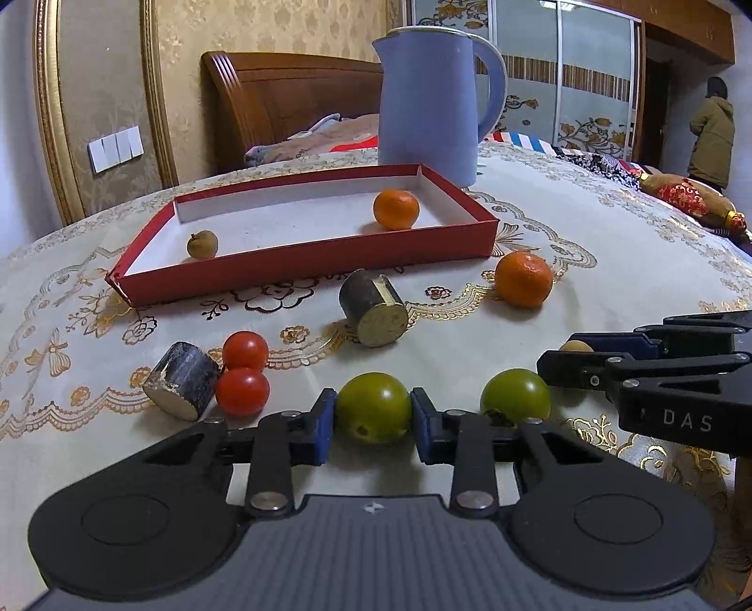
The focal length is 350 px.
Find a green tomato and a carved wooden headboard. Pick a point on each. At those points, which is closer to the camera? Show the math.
Green tomato: pixel (374, 407), depth ≈ 13.7 cm
Carved wooden headboard: pixel (263, 94), depth ≈ 114.5 cm
Compare the depths: 13.7 < 114.5
Answer: green tomato
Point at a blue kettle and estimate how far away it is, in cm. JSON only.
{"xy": [433, 94], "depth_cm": 39.5}
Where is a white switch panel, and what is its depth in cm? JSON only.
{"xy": [115, 148], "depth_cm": 69.9}
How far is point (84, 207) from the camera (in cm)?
66.3
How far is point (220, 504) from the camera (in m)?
0.06
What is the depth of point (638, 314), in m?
0.23
